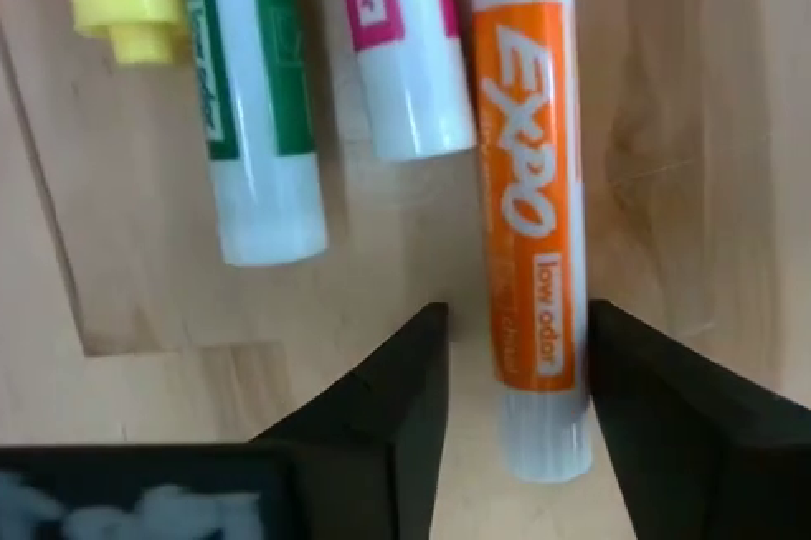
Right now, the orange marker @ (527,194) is 3.5 centimeters from the gripper tips.
